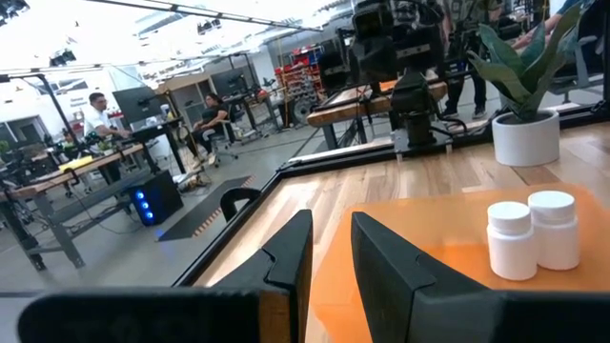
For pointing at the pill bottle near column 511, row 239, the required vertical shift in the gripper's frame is down.
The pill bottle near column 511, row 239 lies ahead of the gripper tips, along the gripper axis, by 15.9 cm.
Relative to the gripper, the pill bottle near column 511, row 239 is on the right.
